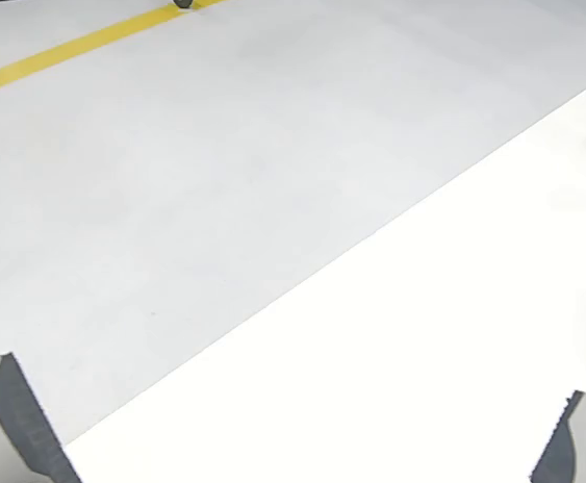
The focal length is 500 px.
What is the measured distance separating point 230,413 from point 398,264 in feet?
0.572

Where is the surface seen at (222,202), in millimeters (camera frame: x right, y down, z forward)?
(-179, -94, 1333)

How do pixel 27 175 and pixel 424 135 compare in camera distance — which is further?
pixel 424 135

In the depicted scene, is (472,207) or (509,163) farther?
(509,163)

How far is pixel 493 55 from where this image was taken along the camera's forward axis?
1.913m

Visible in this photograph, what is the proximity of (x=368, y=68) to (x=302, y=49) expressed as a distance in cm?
23.6

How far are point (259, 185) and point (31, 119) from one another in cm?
70.1

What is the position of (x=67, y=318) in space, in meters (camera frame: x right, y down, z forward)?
(-0.482, 0.159, 1.067)

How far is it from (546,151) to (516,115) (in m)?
1.304

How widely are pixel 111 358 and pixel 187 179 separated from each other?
0.556 meters

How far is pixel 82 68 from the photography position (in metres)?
1.731

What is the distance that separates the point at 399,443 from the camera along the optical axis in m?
0.285

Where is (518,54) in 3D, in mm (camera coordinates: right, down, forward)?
(807, -659, 1931)

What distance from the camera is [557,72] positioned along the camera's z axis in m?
1.871

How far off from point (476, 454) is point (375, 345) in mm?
97

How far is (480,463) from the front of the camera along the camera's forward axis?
0.918 feet

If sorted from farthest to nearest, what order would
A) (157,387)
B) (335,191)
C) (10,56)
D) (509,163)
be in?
1. (10,56)
2. (335,191)
3. (509,163)
4. (157,387)

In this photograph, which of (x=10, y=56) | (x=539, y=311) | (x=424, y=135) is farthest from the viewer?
(x=10, y=56)

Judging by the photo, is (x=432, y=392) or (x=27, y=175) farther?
(x=27, y=175)

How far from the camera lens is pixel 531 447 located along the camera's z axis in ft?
0.950

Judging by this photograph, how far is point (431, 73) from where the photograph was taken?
1.808 metres

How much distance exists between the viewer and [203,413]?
28.9 centimetres

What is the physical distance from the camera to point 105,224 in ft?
4.151
